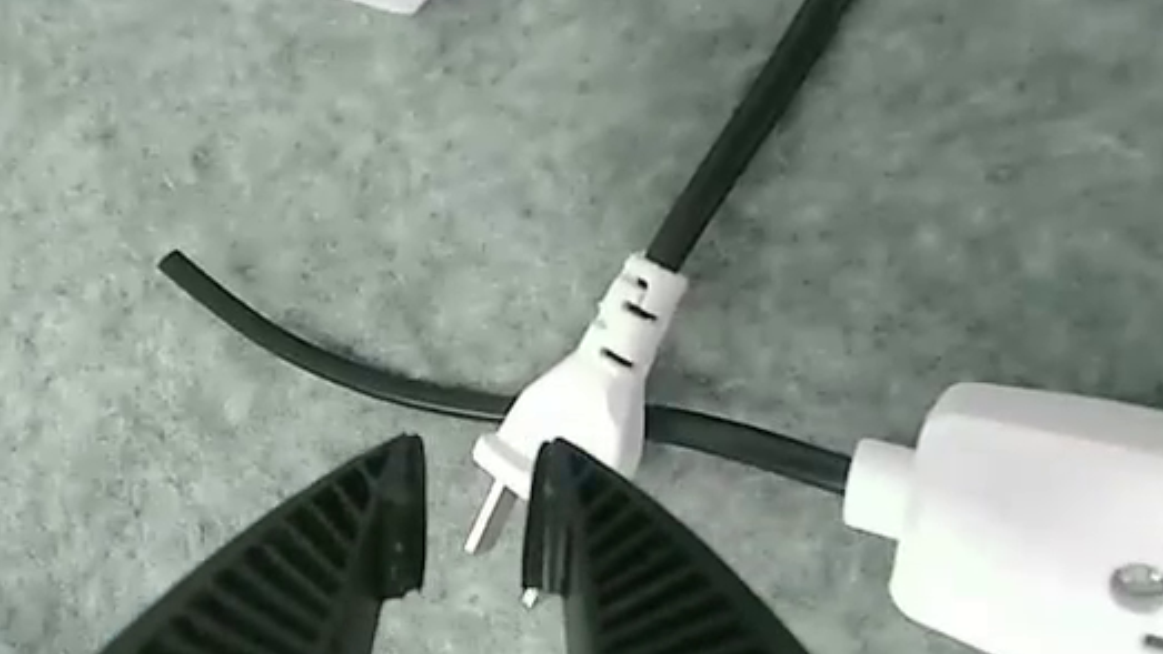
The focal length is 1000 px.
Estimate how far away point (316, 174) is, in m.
0.18
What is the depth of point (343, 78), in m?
0.17
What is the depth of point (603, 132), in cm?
15.1
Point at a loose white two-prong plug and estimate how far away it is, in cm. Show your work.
Position in the image: (583, 399)
Edge pixels: (536, 380), (637, 464)
Size in the image = √((637 - 536)² + (464 - 380)²) = 131 px
Actual size ≈ 1.9 cm
Depth = focal length · actual size / size in the image = 1000 · 1.9 / 131 = 14.5 cm
